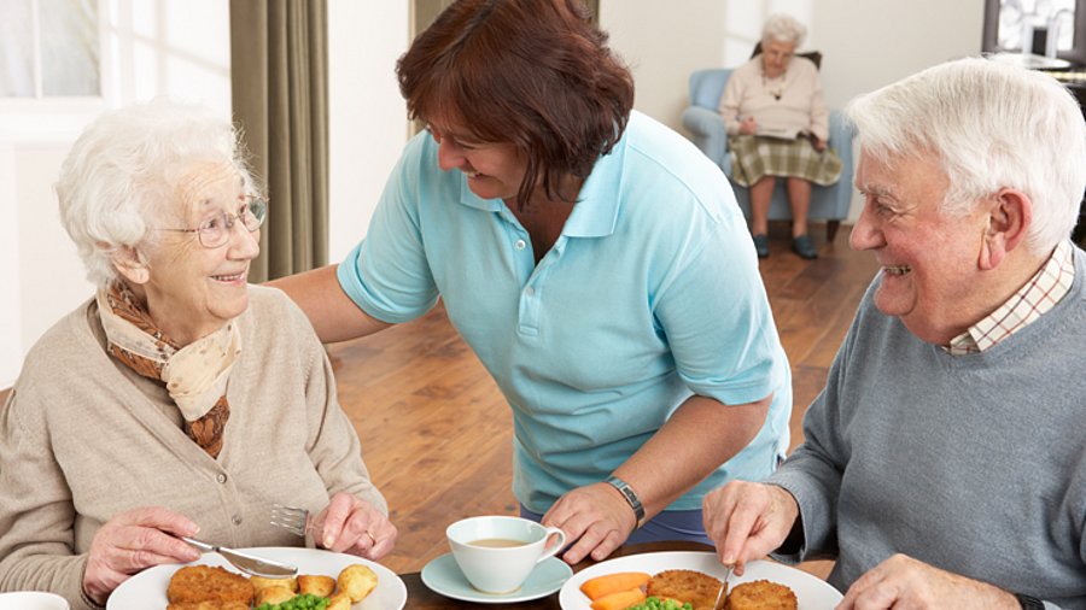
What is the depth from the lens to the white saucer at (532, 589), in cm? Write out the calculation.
Edges: (420, 575), (568, 580)
Physical size across the line of sight ≈ 16.4 cm
Size in pixels = sqrt((568 - 420)^2 + (580 - 575)^2) = 148 px
Focal length ≈ 1280 px
Depth = focal length * physical size / size in pixels = 1280 * 16.4 / 148 = 141.8 cm
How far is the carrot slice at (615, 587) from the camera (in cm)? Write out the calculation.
Edges: (582, 592), (649, 575)
Physical size across the line of sight ≈ 7.7 cm
Size in pixels = sqrt((649 - 582)^2 + (592 - 575)^2) = 69 px
Depth = focal length * physical size / size in pixels = 1280 * 7.7 / 69 = 142.8 cm
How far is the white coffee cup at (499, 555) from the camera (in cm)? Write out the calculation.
Edges: (447, 541), (567, 541)
Physical size across the line of sight ≈ 12.9 cm
Size in pixels = 567 - 447 = 120 px
Depth = focal length * physical size / size in pixels = 1280 * 12.9 / 120 = 137.6 cm
